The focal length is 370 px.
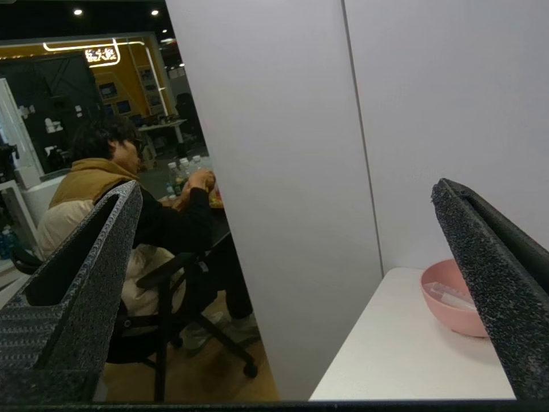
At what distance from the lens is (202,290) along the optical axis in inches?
53.10

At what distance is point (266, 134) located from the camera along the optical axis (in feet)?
2.642

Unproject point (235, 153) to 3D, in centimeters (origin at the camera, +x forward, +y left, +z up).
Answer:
(87.5, 9.3, 12.6)

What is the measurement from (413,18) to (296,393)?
1085 mm

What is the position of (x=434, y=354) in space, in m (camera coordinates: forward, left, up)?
(0.553, -0.237, -0.219)

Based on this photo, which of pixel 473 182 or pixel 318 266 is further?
pixel 318 266

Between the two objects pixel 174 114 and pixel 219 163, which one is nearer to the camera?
pixel 219 163

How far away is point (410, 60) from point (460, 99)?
10.0 centimetres

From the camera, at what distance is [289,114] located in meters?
0.756

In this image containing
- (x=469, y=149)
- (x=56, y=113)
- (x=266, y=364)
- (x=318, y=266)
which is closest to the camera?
(x=469, y=149)

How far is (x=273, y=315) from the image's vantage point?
106.0 cm

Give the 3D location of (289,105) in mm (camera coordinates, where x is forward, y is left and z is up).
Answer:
(747, -30, 204)

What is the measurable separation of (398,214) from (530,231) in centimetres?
21.2

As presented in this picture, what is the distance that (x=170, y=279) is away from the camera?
3.857 feet

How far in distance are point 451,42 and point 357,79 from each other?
0.511 feet

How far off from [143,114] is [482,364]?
14.292 feet

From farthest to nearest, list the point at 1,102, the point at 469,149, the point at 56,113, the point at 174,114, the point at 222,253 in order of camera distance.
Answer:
the point at 174,114, the point at 56,113, the point at 1,102, the point at 222,253, the point at 469,149

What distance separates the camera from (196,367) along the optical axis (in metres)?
1.760

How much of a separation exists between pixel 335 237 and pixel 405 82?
14.05 inches

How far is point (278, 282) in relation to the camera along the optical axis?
0.990 meters

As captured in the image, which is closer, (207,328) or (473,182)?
(473,182)

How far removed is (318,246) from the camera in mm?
869

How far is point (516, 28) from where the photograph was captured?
0.516 metres
